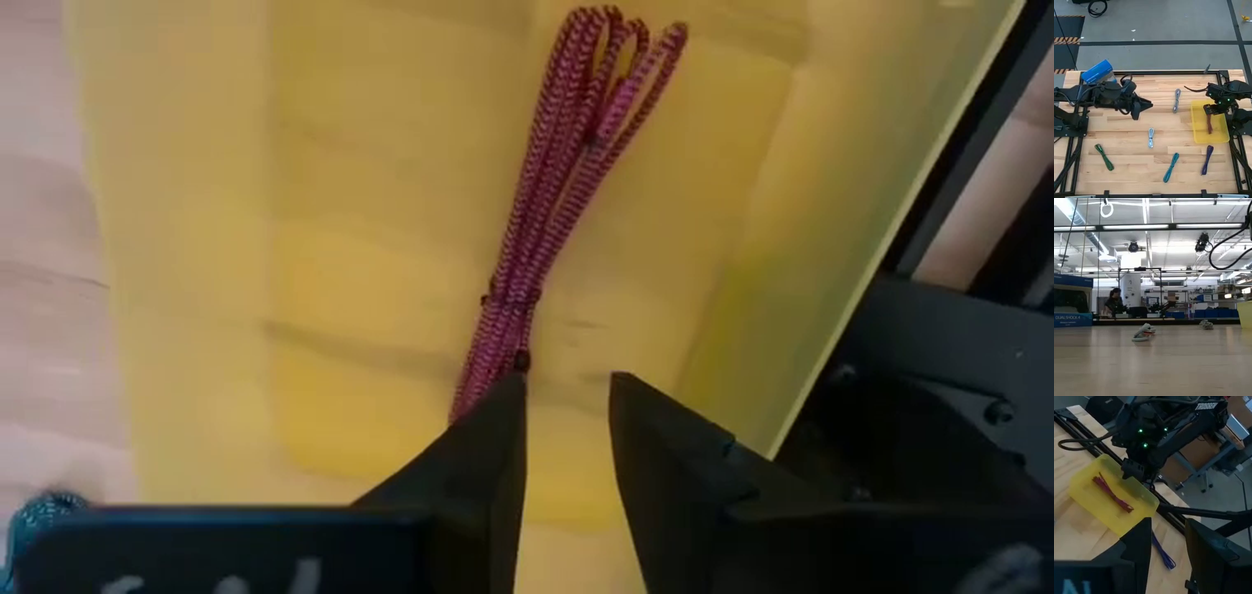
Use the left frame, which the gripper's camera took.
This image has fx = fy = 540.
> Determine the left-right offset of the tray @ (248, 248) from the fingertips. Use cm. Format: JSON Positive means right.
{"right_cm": -11.9}
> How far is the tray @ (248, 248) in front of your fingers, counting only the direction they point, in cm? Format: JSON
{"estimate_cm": 10.6}
